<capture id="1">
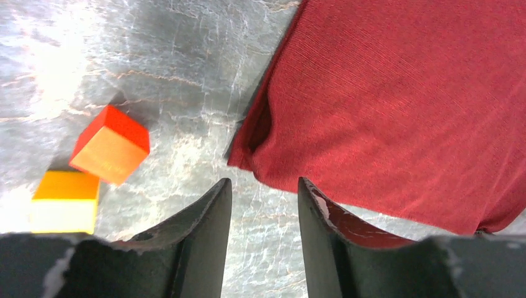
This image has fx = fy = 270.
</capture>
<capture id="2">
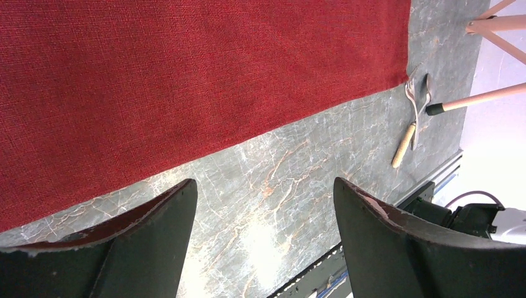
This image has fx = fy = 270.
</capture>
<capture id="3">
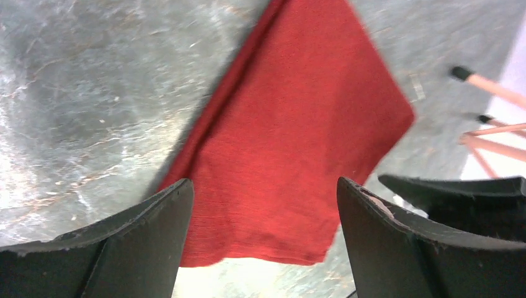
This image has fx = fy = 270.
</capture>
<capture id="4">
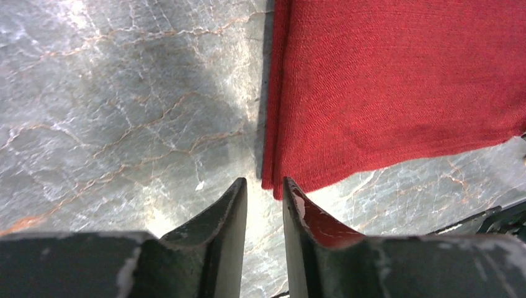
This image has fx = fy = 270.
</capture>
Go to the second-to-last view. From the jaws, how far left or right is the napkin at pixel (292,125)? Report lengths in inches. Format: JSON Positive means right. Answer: {"right_in": 1.0}
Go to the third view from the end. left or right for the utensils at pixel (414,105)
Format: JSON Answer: {"result": "right"}
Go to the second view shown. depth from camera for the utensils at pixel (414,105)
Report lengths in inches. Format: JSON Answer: {"result_in": 16.6}
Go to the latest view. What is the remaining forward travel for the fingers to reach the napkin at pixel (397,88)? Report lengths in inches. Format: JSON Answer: {"result_in": 2.3}
